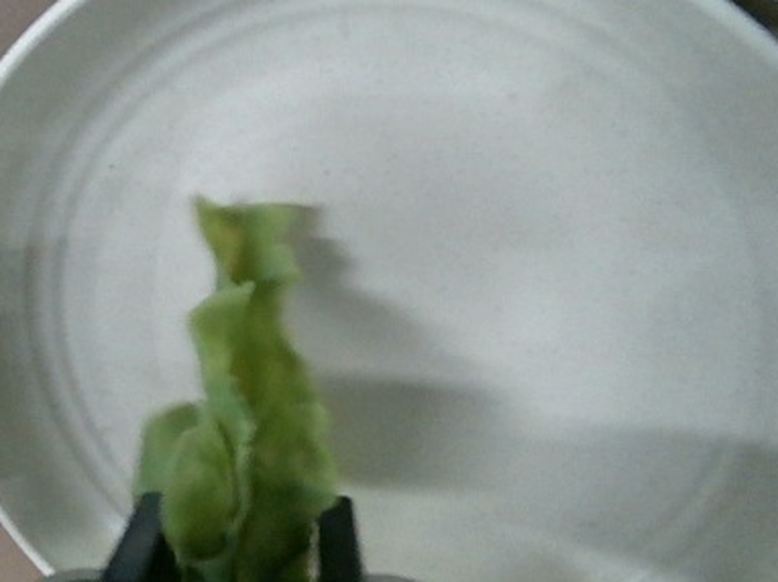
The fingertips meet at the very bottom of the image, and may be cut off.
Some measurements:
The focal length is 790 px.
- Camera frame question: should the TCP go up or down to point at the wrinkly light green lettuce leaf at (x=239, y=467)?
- Up.
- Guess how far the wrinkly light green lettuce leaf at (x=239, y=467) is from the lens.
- About 14 centimetres.
